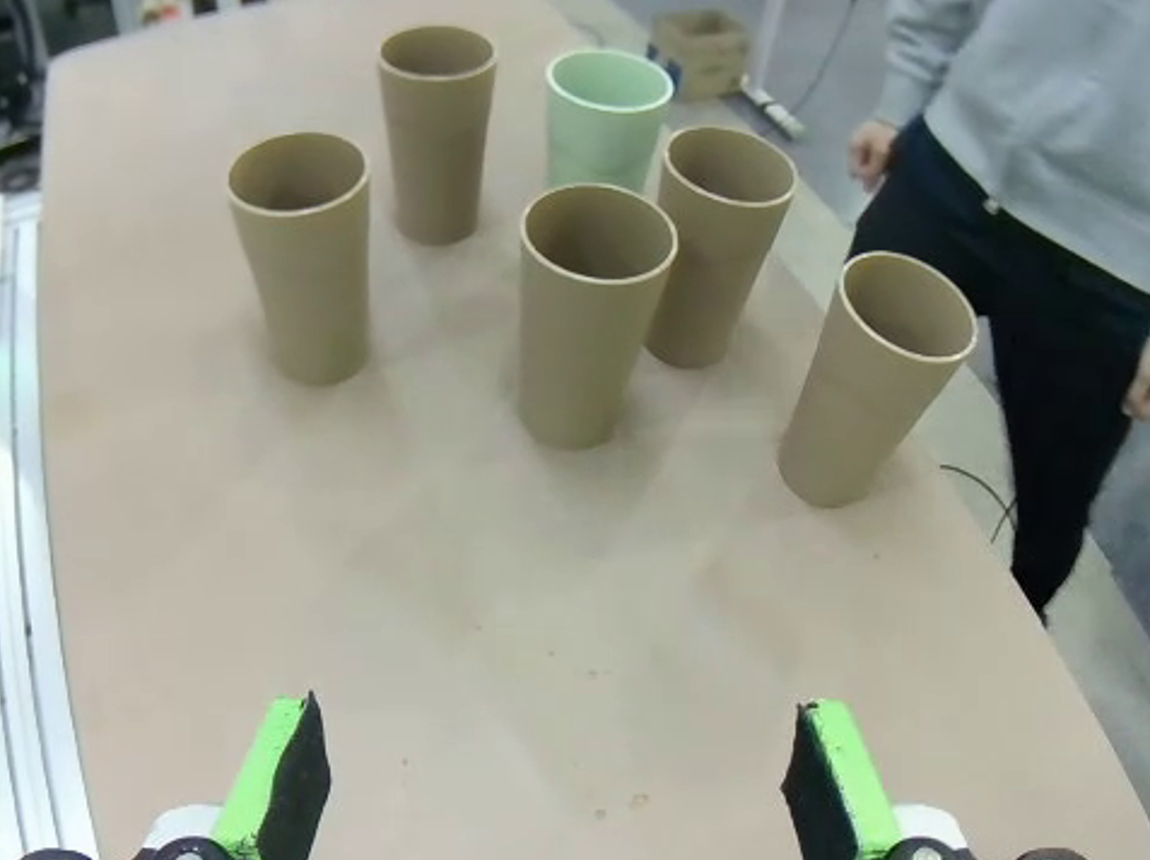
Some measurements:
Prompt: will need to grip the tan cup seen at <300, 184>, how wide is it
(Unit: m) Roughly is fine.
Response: It's about 0.07 m across.

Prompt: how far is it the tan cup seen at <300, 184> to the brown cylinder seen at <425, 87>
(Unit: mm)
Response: Around 112 mm.

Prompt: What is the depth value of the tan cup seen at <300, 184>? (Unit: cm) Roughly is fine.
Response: Its depth is about 54 cm.

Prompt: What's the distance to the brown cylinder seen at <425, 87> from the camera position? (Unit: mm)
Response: About 555 mm from the camera.

